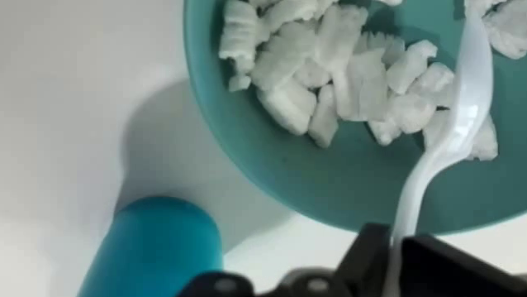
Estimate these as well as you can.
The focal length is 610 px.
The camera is 25.8 centimetres above the table.
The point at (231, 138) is 6.7 centimetres above the table.
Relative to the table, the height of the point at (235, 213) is 0.0 centimetres.
